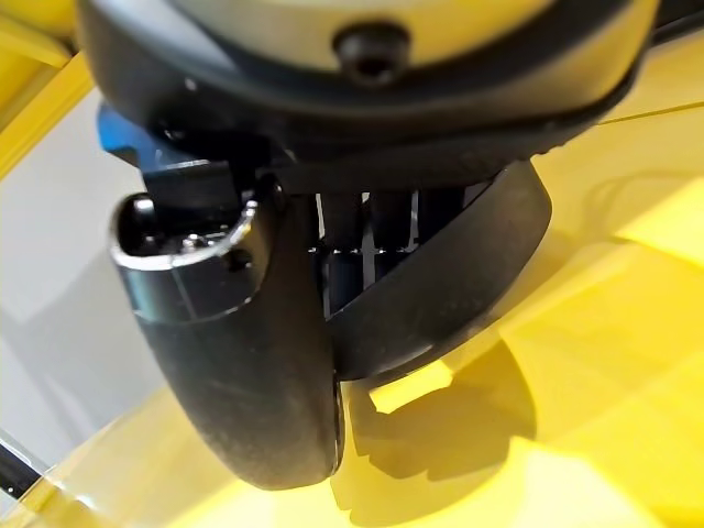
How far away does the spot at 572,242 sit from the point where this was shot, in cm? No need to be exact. About 13 centimeters from the camera.
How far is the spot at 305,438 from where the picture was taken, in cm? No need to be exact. 8 centimeters, roughly.
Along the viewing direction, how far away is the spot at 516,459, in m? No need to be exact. 0.08 meters from the camera.
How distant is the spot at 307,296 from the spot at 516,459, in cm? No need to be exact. ~7 centimeters
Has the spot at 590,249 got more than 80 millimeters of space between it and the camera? yes
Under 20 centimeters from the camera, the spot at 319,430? yes
